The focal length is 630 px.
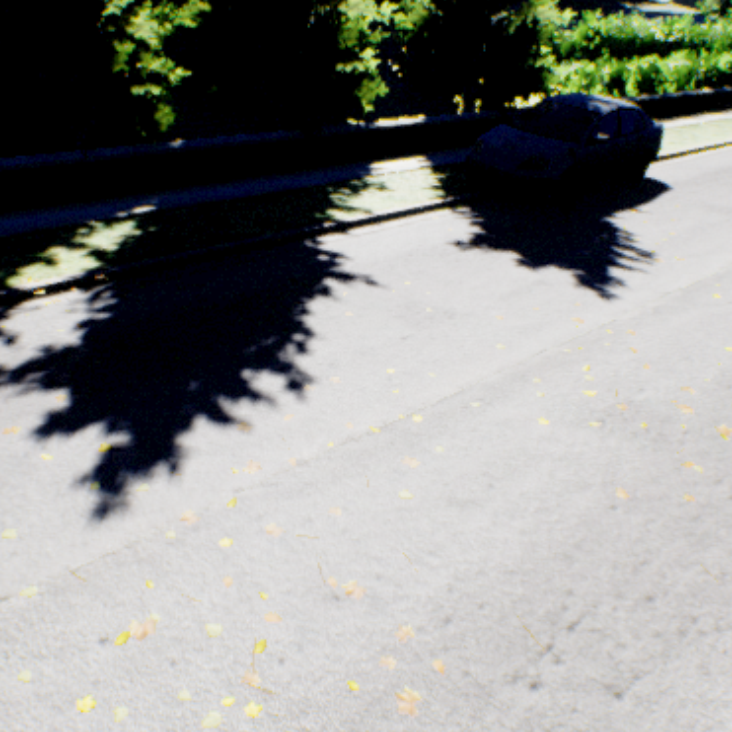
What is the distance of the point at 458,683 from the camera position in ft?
11.3

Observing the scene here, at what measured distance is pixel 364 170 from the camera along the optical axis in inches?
520

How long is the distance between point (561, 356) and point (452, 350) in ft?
3.71

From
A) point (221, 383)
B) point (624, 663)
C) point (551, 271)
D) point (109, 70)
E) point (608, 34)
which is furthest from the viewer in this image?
point (608, 34)

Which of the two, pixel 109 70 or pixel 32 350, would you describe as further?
pixel 109 70

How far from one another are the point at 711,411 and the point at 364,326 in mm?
3466

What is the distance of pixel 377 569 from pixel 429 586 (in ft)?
1.10

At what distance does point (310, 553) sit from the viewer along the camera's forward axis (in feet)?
13.6

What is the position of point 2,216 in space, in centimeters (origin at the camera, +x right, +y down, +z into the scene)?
(-564, -233, 944)

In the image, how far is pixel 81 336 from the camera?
6498 millimetres

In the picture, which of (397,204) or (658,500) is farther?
(397,204)

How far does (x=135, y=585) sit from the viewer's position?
3.83 metres

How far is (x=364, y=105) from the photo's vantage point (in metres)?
13.0

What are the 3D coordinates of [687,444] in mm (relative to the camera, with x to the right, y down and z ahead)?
(2687, 656, 5472)

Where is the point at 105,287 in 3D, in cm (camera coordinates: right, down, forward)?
(-324, -98, 763)

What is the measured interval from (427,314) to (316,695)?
479 centimetres

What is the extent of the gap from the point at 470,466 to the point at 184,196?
8037 mm

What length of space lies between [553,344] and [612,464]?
204 cm

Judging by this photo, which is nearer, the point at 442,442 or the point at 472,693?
the point at 472,693

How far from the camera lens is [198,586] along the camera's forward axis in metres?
3.85

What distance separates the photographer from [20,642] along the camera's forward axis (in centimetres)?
345

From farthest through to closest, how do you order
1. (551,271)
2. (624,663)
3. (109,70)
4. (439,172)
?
(439,172), (109,70), (551,271), (624,663)

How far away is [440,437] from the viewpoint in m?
5.35
